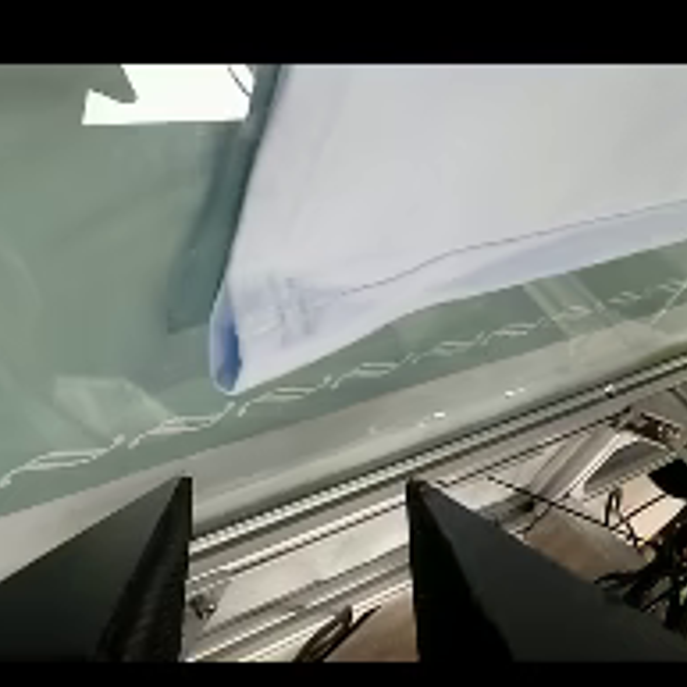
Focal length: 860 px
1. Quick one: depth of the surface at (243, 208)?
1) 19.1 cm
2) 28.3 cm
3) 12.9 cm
1
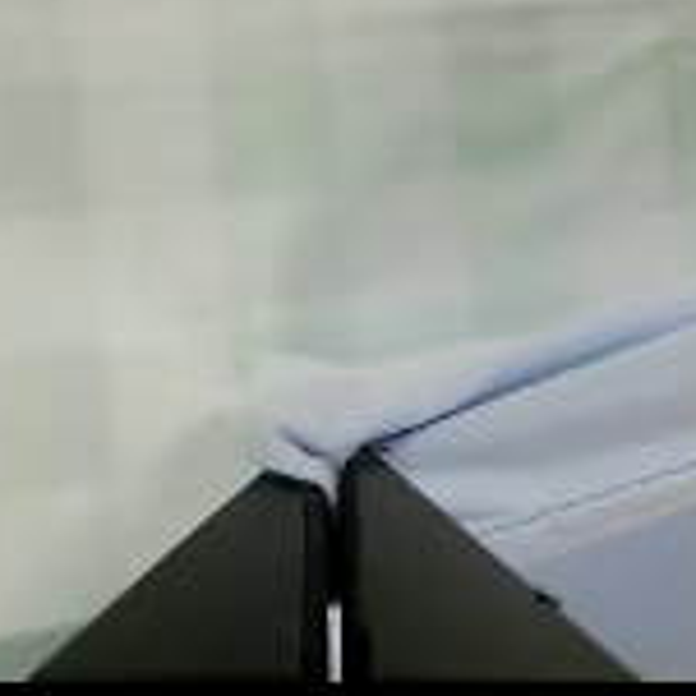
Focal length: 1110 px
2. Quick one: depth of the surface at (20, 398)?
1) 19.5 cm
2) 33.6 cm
2
